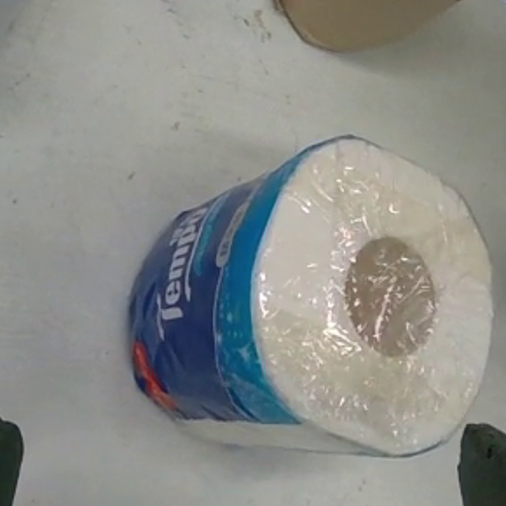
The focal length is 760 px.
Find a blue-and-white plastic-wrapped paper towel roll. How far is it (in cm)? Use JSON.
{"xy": [313, 287], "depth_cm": 24.0}
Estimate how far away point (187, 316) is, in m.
0.270
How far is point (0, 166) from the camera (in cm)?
30.1
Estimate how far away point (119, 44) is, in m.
0.332
